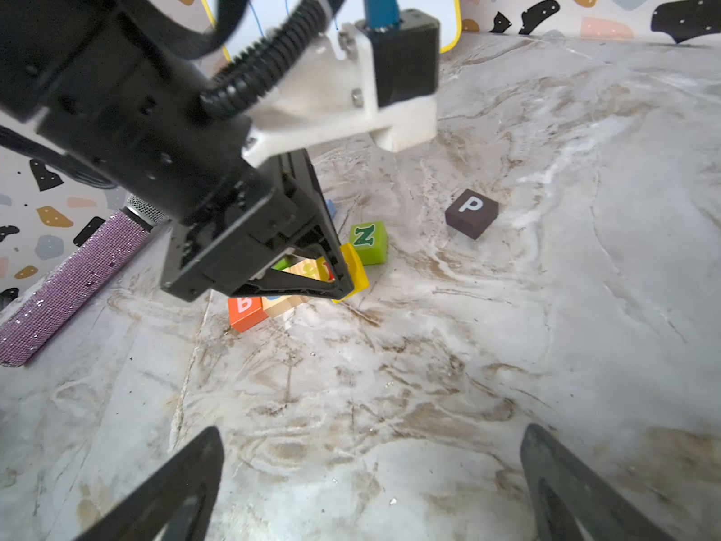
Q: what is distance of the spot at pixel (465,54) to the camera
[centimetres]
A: 38.3 centimetres
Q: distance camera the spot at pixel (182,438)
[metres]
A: 0.231 metres
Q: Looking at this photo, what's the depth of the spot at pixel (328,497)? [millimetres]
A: 178 millimetres
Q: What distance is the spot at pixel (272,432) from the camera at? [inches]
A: 8.3 inches
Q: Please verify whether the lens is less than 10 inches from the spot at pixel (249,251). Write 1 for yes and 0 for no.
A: 1
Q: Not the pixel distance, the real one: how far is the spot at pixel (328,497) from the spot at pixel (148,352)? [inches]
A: 8.5 inches
